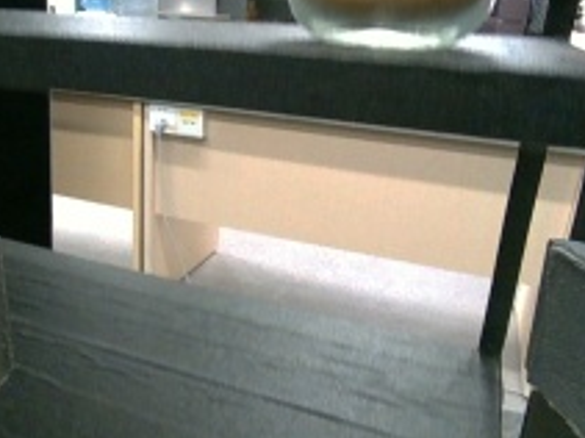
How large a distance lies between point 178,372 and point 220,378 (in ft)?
0.059

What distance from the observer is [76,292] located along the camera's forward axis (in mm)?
309

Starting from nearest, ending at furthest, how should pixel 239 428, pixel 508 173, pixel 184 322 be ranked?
pixel 239 428
pixel 184 322
pixel 508 173

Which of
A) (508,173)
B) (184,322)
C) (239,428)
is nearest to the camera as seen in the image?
(239,428)

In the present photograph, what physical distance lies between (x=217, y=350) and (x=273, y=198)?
1168mm

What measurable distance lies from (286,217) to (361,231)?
18.0 centimetres

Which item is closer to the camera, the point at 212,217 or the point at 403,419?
the point at 403,419

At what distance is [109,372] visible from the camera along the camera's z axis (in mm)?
245

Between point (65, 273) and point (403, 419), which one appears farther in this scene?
point (65, 273)

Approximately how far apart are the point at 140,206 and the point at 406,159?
70.3 centimetres

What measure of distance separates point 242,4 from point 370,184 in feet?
16.802

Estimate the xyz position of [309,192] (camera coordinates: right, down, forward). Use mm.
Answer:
(33, -60, 1396)

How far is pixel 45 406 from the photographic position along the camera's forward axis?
22.0 centimetres

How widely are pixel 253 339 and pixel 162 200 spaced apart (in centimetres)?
131.7

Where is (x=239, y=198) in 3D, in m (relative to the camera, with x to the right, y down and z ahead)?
(-0.132, -0.050, 1.469)

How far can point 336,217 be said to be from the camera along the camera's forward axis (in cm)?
138.9

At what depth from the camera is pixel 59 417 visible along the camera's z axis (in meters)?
0.216

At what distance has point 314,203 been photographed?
55.05 inches

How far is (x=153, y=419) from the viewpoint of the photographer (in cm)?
22.1

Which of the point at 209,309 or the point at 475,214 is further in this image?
the point at 475,214

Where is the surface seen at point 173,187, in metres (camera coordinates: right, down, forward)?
(-0.309, -0.082, 1.528)

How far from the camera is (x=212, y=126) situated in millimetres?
1433

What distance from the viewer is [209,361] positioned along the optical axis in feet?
0.856
